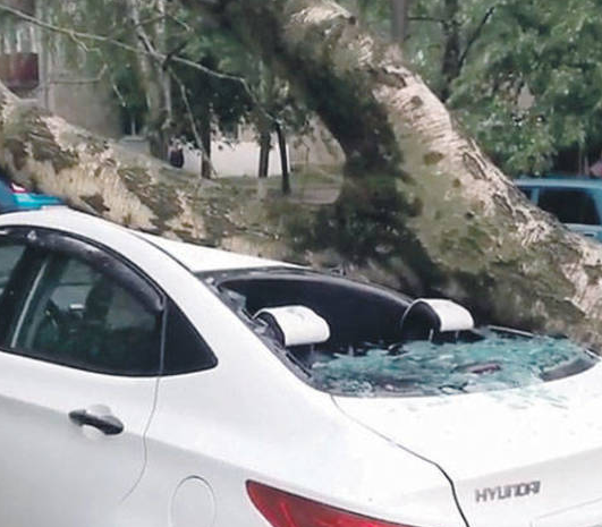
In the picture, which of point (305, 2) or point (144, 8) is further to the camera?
point (144, 8)

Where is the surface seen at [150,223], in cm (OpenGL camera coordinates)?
(-66, 17, -453)

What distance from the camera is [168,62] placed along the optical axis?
5759 mm

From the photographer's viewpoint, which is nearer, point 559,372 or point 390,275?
point 559,372

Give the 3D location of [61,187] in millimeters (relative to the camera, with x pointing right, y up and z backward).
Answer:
(-1075, 341, -4690)

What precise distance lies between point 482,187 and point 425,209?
0.84 ft

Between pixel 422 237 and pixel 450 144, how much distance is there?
1.34ft

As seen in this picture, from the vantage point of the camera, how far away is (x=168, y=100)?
699 centimetres

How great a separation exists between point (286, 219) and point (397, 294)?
118cm

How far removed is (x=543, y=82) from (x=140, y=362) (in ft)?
43.4

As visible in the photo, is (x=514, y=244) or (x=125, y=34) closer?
(x=514, y=244)

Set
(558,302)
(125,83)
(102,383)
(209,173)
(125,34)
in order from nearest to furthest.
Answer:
(102,383)
(558,302)
(209,173)
(125,34)
(125,83)

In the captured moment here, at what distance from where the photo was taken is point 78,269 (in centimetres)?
314

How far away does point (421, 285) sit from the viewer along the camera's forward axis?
14.4 ft

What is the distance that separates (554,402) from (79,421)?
49.3 inches

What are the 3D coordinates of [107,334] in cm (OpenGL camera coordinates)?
(-55, -20, -295)

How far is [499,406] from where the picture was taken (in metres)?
2.51

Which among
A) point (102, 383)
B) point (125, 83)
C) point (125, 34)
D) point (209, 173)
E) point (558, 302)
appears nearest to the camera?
point (102, 383)

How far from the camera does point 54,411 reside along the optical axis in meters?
2.89

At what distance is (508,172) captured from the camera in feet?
49.1

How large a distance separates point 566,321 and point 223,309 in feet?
6.53

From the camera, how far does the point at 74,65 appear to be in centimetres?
1446

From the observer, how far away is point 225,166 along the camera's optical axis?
115 feet
